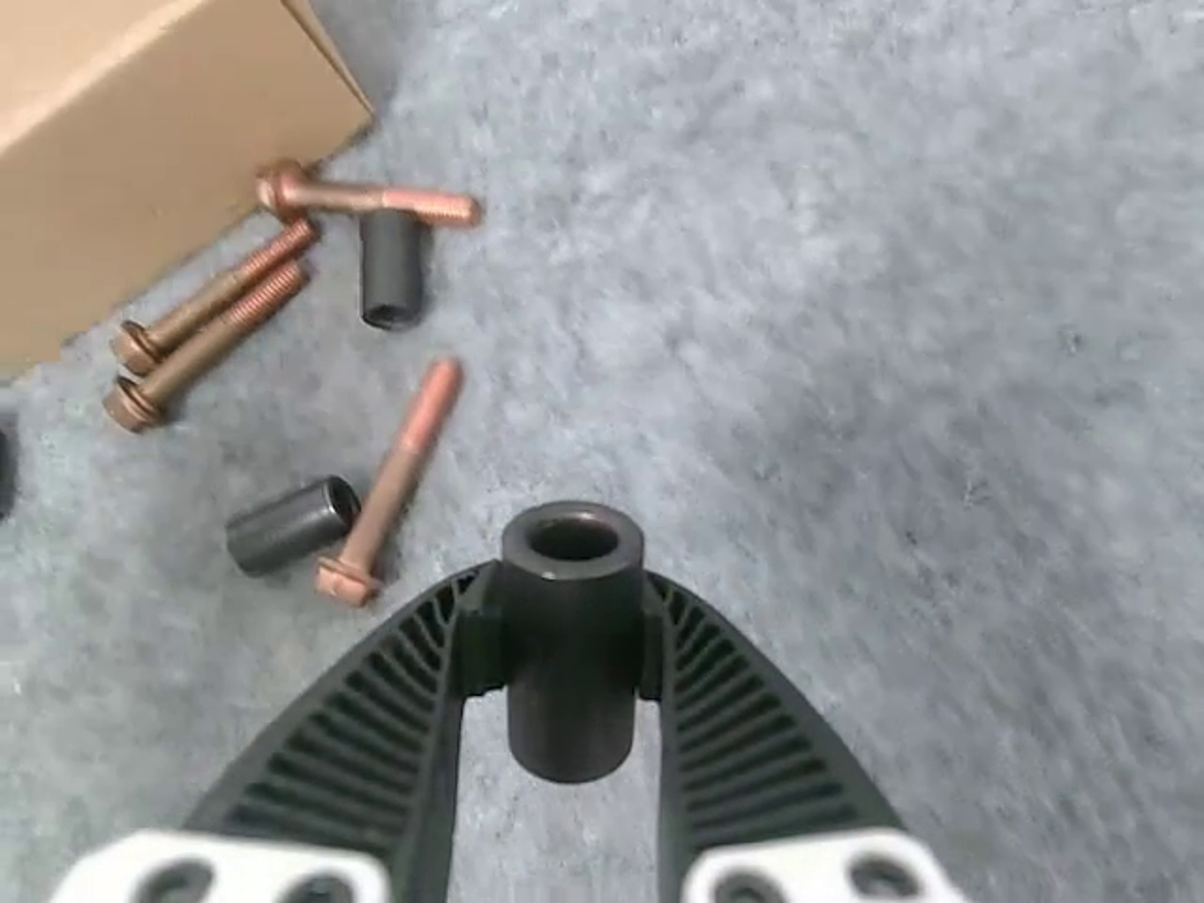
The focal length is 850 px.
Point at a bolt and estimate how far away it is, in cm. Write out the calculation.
Position in the image: (397, 473)
Endpoints: (336, 597), (461, 376)
Span in the image = √((461 - 336)² + (597 - 376)²) = 254 px
True span ≈ 7.2 cm
Depth = focal length × true span / span in the image = 850 × 7.2 / 254 = 24.1 cm
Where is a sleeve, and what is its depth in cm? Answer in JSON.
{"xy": [569, 687], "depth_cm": 12.0}
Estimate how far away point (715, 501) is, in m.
0.224
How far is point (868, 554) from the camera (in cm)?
21.0
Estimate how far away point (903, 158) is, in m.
0.236
